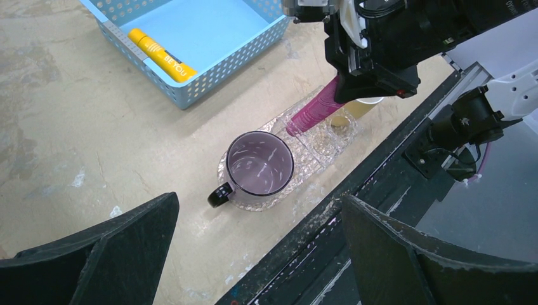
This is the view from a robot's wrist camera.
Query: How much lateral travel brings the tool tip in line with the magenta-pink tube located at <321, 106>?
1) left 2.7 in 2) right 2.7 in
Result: 2
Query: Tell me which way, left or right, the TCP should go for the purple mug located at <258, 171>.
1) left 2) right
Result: 1
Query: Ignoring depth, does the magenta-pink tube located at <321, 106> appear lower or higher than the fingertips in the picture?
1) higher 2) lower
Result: 1
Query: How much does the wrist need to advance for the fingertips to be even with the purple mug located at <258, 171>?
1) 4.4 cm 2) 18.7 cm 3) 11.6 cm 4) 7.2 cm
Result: 2
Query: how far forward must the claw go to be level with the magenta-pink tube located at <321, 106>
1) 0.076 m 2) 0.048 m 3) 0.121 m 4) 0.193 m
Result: 4
